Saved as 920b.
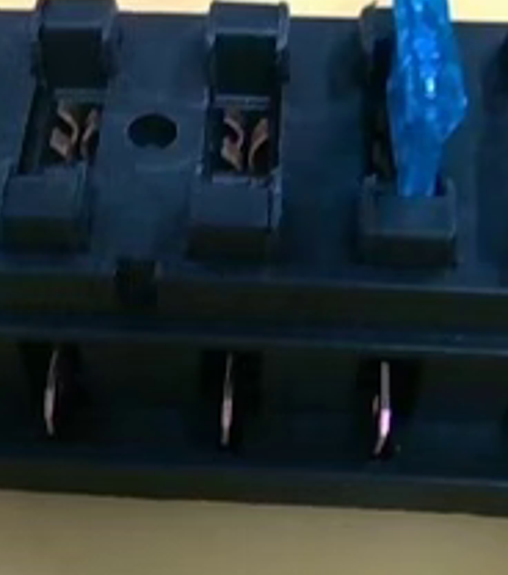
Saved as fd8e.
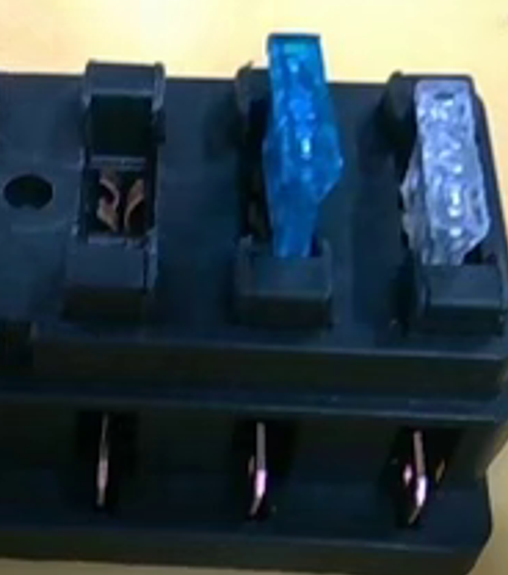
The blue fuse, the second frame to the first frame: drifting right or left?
right
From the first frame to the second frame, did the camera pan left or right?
right
